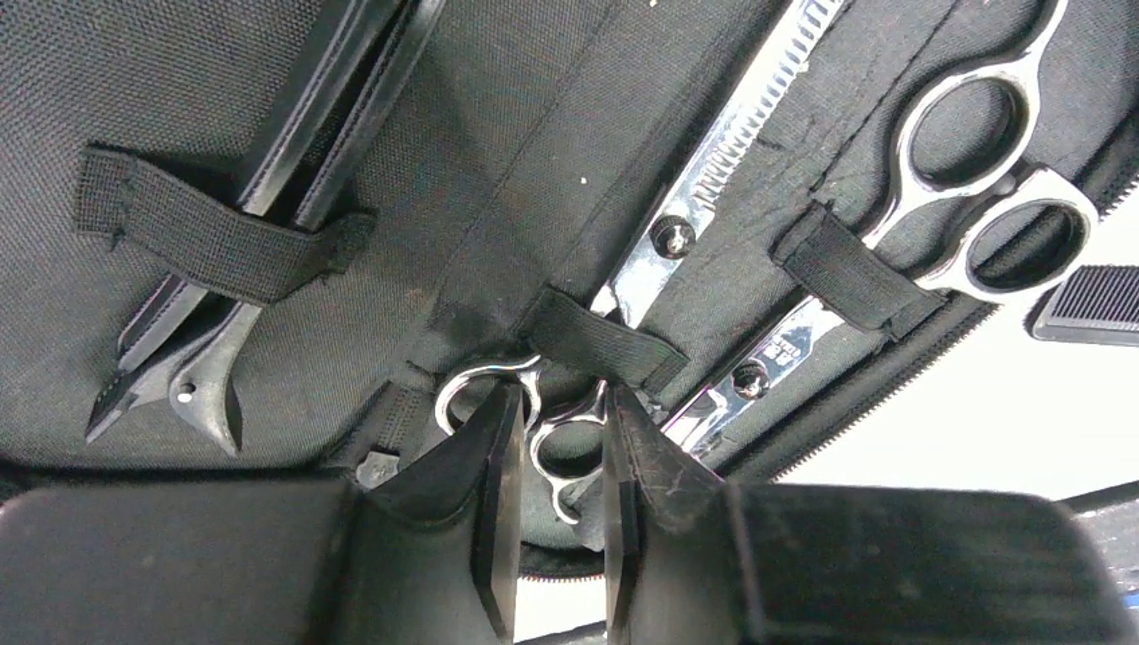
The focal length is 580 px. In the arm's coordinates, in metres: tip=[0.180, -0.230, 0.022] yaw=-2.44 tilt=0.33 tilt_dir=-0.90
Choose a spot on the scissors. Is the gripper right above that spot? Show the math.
Scissors: pixel (681, 214)
Spot straight below the gripper: (557, 390)
Gap right in the picture: about 0.027 m
Gap up in the picture: about 0.049 m
Picture right, in the arm's axes = (cos(yaw), sin(yaw)) = (cos(-2.44), sin(-2.44)) = (-0.764, -0.645)
Picture up, in the arm's axes = (-sin(yaw), cos(yaw)) = (0.645, -0.764)
Move = gap right * picture right + gap up * picture up = 0.027 * (-0.764, -0.645) + 0.049 * (0.645, -0.764) = (0.011, -0.055) m
Goal = tip + move = (0.180, -0.230) + (0.011, -0.055) = (0.191, -0.285) m
Distance to move = sqrt(0.011^2 + (-0.055)^2) = 0.056 m
Lined up (within 0.02 m)? 0.056 >= 0.02, so no
